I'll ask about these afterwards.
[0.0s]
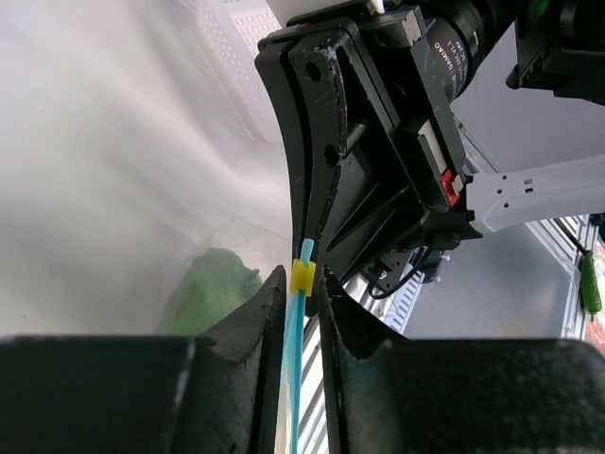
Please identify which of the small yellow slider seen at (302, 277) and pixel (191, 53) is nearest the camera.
small yellow slider seen at (302, 277)
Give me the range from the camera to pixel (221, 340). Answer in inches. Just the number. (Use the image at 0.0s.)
3.1
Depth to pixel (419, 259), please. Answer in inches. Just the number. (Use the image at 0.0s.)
22.2
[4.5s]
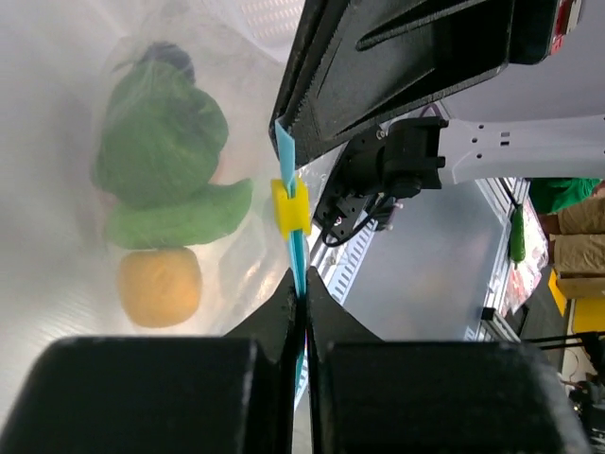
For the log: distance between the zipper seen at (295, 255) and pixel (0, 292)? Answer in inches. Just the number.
11.4
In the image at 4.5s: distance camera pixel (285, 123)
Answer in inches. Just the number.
4.1
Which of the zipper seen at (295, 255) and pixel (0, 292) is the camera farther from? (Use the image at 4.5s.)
pixel (0, 292)
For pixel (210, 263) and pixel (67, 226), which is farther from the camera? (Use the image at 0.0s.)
pixel (210, 263)
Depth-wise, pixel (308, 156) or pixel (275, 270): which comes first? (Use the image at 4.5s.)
pixel (308, 156)
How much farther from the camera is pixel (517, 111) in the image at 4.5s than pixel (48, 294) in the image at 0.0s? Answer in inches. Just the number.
12.8
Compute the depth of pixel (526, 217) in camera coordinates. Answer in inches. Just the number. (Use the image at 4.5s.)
39.5
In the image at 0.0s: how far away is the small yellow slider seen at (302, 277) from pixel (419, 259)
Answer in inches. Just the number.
17.2
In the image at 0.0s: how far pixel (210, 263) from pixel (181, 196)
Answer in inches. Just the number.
3.3
